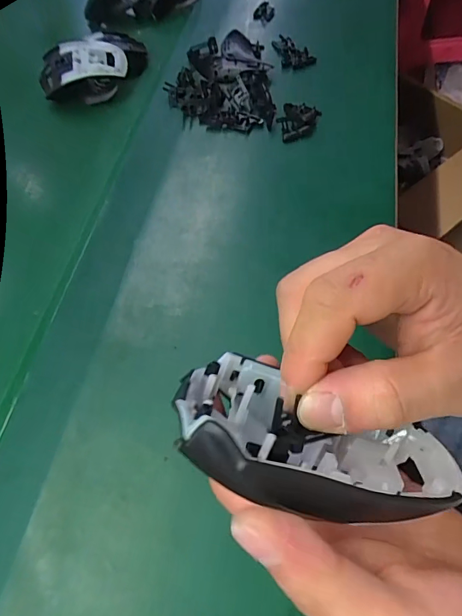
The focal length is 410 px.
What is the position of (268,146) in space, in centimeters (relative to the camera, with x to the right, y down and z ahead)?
(4.2, -18.2, 46.5)

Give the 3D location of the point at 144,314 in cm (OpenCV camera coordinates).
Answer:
(-7.7, 0.6, 36.7)

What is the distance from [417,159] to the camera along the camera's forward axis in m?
1.185

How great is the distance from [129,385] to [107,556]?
119 millimetres

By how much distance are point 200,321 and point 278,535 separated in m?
0.248

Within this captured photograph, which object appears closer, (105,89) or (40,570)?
(40,570)

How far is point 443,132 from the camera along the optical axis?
1245 mm

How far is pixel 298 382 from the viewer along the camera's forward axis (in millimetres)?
161

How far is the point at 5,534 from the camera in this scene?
11.35 inches

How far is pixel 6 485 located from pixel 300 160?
41.2 cm

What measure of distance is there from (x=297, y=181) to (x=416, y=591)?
14.90 inches

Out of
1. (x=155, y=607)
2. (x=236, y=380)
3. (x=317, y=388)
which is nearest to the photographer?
(x=317, y=388)

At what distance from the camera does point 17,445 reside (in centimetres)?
32.0

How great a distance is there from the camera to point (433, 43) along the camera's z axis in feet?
4.456

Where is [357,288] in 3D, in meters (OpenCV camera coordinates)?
(0.046, -0.007, 0.150)

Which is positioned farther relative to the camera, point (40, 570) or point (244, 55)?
point (244, 55)

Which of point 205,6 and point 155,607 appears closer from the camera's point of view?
point 155,607

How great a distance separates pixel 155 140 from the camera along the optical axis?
18.89 inches

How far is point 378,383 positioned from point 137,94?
0.514 metres

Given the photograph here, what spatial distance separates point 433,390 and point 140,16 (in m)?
0.660

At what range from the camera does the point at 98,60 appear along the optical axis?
493 millimetres

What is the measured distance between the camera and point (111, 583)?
271 mm

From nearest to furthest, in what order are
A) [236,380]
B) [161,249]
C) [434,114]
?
[236,380]
[161,249]
[434,114]
